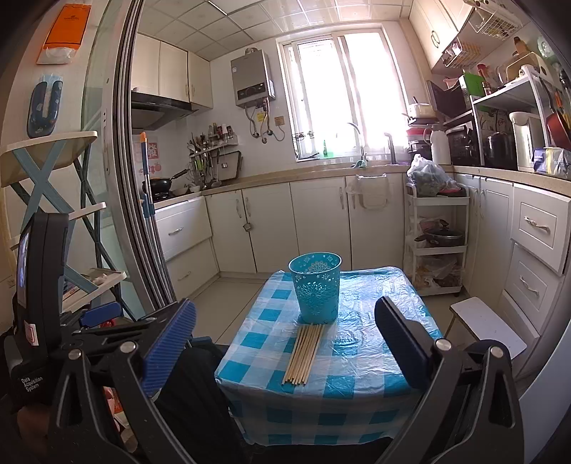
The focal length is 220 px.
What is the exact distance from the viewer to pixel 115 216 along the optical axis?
0.451 metres

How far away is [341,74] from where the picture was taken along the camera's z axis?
61.06 inches

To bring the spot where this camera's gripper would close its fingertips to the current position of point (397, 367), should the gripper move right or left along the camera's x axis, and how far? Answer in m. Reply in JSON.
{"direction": "right", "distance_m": 0.216}

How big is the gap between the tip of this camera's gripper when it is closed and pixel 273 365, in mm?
368

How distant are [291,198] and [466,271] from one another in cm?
123.4

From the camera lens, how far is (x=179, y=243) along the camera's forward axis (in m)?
1.383

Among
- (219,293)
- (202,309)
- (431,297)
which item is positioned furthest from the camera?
(219,293)

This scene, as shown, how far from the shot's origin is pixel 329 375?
1.192 ft

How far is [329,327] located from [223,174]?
5.974 feet

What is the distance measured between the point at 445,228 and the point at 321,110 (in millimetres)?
1434

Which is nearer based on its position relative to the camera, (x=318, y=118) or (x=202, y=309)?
(x=202, y=309)

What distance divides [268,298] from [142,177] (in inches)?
66.77

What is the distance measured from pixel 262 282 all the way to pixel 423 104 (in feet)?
6.169

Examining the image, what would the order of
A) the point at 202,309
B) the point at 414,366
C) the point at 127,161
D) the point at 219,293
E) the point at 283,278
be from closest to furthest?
1. the point at 414,366
2. the point at 127,161
3. the point at 283,278
4. the point at 202,309
5. the point at 219,293

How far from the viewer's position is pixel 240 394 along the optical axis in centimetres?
35.9

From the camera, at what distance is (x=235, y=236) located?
1687 millimetres

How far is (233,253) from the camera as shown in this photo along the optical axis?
1.751 m

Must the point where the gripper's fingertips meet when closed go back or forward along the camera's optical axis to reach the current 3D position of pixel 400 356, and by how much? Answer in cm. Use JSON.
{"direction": "back", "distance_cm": 4.7}

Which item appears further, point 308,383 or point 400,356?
point 308,383

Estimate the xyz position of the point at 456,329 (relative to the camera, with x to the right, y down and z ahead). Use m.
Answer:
(0.887, 0.468, 0.803)

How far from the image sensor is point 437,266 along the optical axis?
1085 mm

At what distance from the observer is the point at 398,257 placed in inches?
52.75

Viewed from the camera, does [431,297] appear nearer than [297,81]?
Yes

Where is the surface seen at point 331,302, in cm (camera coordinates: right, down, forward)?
(11.4, 15.6, 51.7)

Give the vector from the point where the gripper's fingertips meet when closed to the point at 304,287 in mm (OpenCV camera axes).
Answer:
(44, 76, 376)

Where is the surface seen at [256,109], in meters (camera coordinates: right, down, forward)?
(-0.278, -1.223, 1.807)

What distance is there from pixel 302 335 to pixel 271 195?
3.734ft
